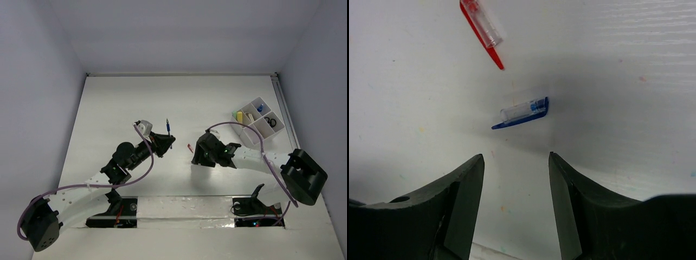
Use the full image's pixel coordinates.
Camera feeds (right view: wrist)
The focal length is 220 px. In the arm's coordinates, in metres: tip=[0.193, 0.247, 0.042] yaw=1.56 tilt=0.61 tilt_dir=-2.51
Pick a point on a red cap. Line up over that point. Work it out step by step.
Red cap: at (481, 24)
Where the gripper would land: (526, 147)
Gap right in the picture ~ -0.027 m
Gap up in the picture ~ 0.086 m
Picture right, in the arm's axes = (cos(yaw), sin(yaw)) = (cos(1.56), sin(1.56)) = (0.011, 1.000)
Picture up, in the arm's axes = (-sin(yaw), cos(yaw)) = (-1.000, 0.011)
Move = gap right * picture right + gap up * picture up = -0.027 * (0.011, 1.000) + 0.086 * (-1.000, 0.011) = (-0.086, -0.026) m
Target = tip + move = (0.193, 0.247) + (-0.086, -0.026) = (0.107, 0.221) m
Length of the move = sqrt((-0.086)**2 + (-0.026)**2) = 0.090 m
Already lined up (within 0.02 m)? 0.090 >= 0.02, so no
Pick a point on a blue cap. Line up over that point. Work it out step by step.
Blue cap: at (523, 112)
Where the gripper would land: (526, 147)
Gap right in the picture ~ -0.001 m
Gap up in the picture ~ 0.028 m
Picture right, in the arm's axes = (cos(yaw), sin(yaw)) = (cos(1.56), sin(1.56)) = (0.011, 1.000)
Picture up, in the arm's axes = (-sin(yaw), cos(yaw)) = (-1.000, 0.011)
Move = gap right * picture right + gap up * picture up = -0.001 * (0.011, 1.000) + 0.028 * (-1.000, 0.011) = (-0.028, -0.001) m
Target = tip + move = (0.193, 0.247) + (-0.028, -0.001) = (0.165, 0.246) m
Length of the move = sqrt((-0.028)**2 + (-0.001)**2) = 0.028 m
Already lined up (within 0.02 m)? 0.028 >= 0.02, so no
